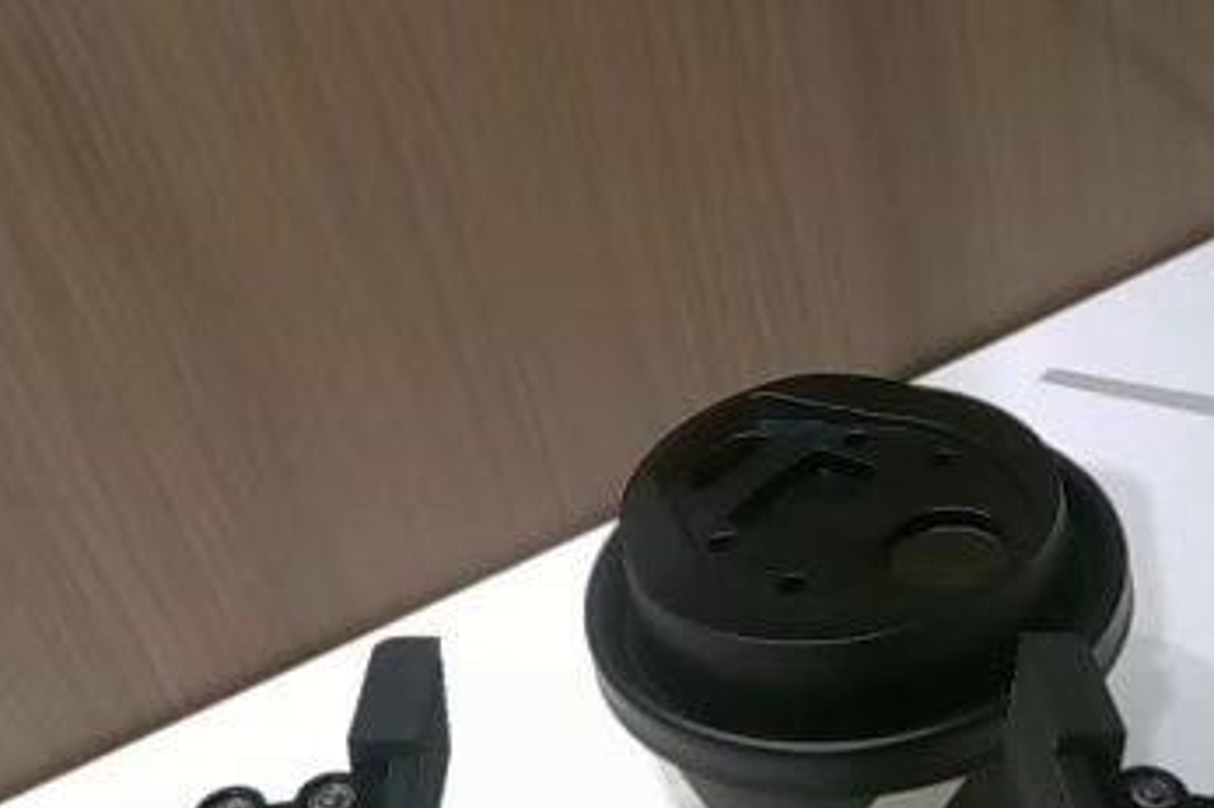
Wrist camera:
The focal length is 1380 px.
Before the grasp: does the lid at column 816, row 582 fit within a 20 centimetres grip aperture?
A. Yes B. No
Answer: A
